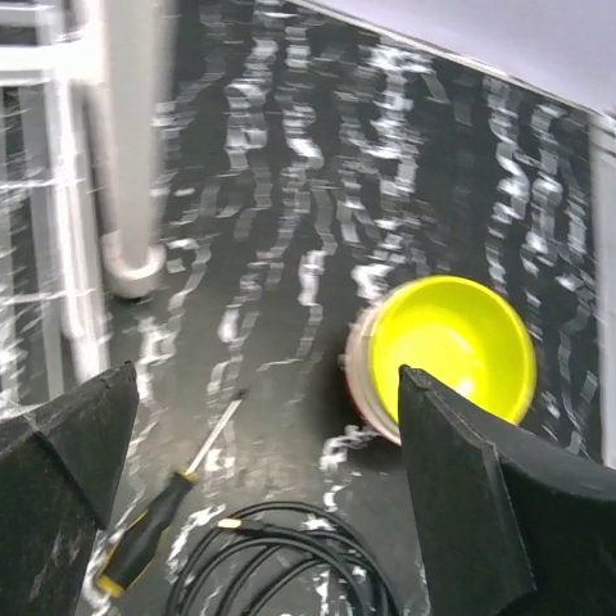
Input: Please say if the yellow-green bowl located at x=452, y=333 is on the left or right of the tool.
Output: The lateral correction needed for the yellow-green bowl is to the right.
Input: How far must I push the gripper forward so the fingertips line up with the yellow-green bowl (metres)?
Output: To be level with the yellow-green bowl, the gripper must still advance 0.162 m.
